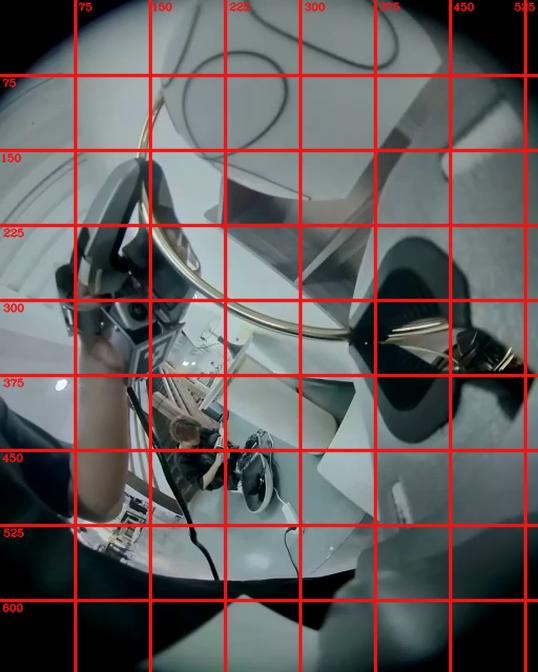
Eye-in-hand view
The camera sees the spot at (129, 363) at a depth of 10.6cm.
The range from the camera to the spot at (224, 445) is 123.2cm.
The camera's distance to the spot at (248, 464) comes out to 109.2cm.
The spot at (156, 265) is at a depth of 12.0cm.
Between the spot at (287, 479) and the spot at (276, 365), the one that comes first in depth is the spot at (287, 479).
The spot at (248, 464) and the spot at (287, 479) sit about 39.3cm from each other.
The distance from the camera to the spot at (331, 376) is 111.2cm.
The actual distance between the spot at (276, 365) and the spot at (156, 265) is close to 181.8cm.
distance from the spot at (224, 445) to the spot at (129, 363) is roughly 151.4cm
